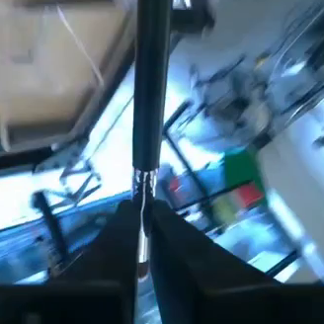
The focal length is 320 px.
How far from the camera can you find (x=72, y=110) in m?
0.345

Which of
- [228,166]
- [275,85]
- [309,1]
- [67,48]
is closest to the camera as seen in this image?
[67,48]

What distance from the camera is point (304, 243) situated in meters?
4.183

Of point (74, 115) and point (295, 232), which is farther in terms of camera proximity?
point (295, 232)

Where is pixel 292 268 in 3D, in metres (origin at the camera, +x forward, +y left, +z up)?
(4.200, -1.553, -1.288)

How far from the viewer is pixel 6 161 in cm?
34.2

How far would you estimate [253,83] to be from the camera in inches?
109.93

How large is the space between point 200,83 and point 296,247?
8.786 ft

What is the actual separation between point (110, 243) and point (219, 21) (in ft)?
7.193

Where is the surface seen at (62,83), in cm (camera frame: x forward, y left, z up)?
(29.9, 9.6, 7.6)

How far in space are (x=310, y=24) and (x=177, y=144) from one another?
1495 millimetres

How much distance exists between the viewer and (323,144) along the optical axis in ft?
12.353

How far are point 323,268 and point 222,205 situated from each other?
230.4cm

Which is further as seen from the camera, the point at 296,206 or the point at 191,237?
the point at 296,206

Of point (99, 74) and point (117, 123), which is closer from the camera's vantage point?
point (99, 74)

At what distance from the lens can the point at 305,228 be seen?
413.2 cm

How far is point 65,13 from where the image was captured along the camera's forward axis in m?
0.234

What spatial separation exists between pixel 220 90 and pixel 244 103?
20.8 cm

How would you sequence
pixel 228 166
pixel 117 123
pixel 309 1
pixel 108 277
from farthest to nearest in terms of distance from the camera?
1. pixel 228 166
2. pixel 309 1
3. pixel 117 123
4. pixel 108 277

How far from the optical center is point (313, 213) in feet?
13.154

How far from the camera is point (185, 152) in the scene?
3522mm

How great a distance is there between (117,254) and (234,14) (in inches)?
88.68

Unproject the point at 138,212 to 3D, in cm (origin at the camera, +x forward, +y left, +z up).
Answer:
(9.1, 0.7, -1.4)
